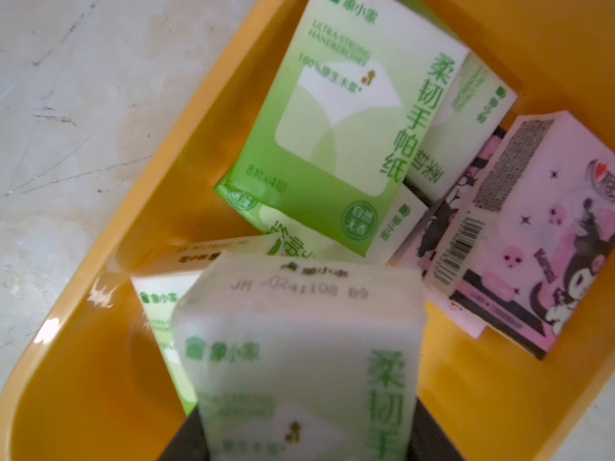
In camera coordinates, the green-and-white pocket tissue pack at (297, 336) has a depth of 7.1 cm.
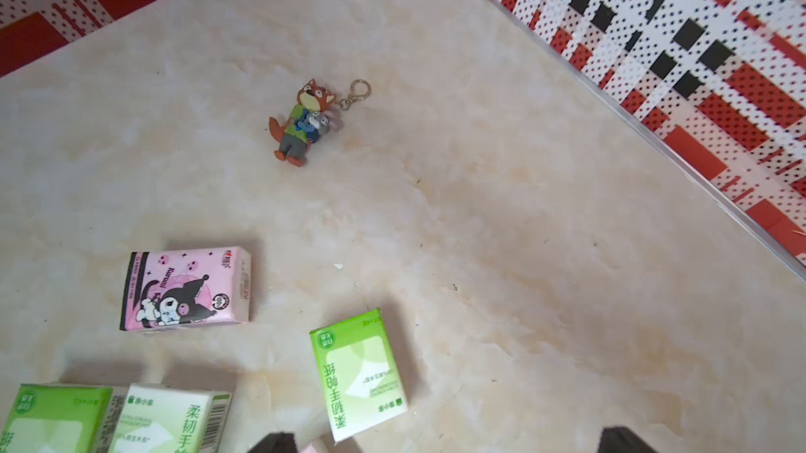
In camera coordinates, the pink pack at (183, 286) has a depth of 23.4 cm.
